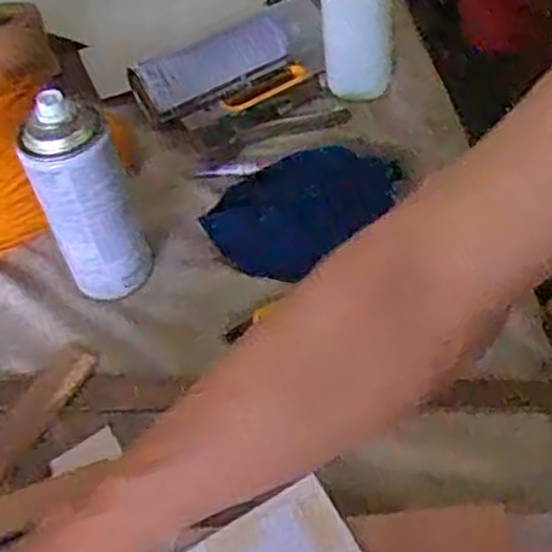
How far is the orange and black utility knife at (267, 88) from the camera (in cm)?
82.2
